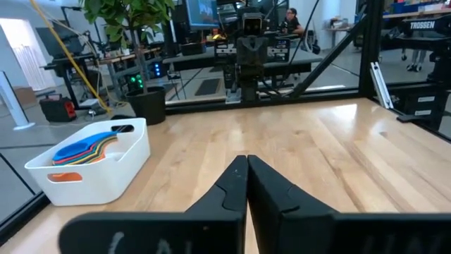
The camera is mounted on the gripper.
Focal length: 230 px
Prompt: Does the black pot fit in 21 cm of space side to side? (yes/no)
Response: yes

Prompt: Please estimate how far the basket at <96, 184> lies from the black pot at <148, 103>. Use a full sentence.
Response: A straight line from the basket at <96, 184> to the black pot at <148, 103> would be 35.9 cm long.

Prompt: Looking at this photo, what's the depth of the black pot? Use a full sentence.
Response: In camera coordinates, the black pot has a depth of 67.6 cm.

